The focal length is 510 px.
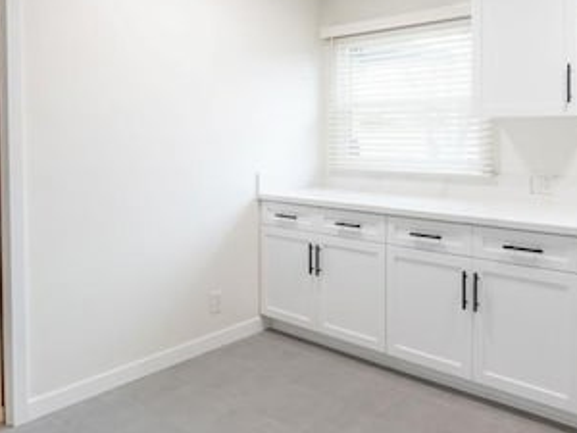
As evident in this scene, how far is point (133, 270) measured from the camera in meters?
3.06

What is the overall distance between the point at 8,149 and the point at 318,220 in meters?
1.59

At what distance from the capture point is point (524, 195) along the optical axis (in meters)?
2.77

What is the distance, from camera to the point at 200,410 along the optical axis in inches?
108

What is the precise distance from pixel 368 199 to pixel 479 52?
111 centimetres

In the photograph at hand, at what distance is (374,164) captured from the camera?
362cm

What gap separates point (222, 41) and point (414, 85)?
1295 mm

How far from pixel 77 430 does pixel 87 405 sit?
22cm

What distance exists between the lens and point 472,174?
304 centimetres

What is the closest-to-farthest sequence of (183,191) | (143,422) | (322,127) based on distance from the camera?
(143,422)
(183,191)
(322,127)

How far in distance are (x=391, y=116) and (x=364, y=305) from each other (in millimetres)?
1336

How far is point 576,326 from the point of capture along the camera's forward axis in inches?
81.4

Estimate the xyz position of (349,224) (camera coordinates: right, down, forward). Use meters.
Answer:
(0.37, 0.03, 2.98)

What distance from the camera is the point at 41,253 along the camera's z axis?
276 cm

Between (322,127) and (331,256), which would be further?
(322,127)

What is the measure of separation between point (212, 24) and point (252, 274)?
1648 mm

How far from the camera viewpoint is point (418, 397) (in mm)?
2645

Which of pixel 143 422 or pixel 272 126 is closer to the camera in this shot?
pixel 143 422

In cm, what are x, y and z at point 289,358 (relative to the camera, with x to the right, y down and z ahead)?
(4, 82, 322)

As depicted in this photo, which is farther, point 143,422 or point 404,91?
point 404,91

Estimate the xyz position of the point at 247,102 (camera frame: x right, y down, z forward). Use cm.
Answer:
(-25, -77, 342)

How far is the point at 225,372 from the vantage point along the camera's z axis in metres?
3.11

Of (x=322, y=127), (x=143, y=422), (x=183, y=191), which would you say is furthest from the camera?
(x=322, y=127)
